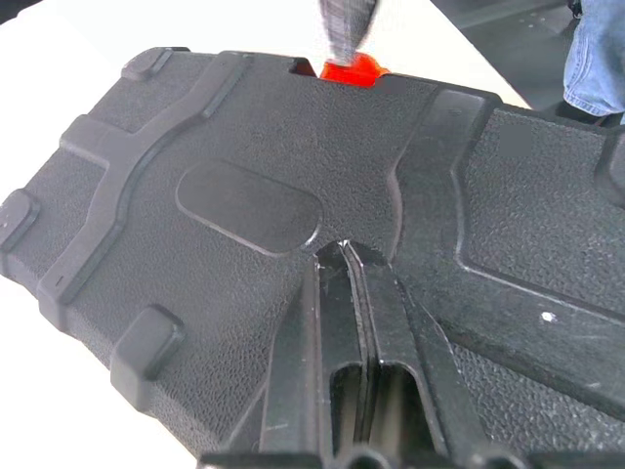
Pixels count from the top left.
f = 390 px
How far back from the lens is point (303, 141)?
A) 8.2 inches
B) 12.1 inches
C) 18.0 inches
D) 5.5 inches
D) 5.5 inches

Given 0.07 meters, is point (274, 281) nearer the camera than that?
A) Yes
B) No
B) No

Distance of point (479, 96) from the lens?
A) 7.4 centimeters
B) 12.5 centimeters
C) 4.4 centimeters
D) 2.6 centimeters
B) 12.5 centimeters

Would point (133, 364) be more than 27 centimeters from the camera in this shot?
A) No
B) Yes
A) No

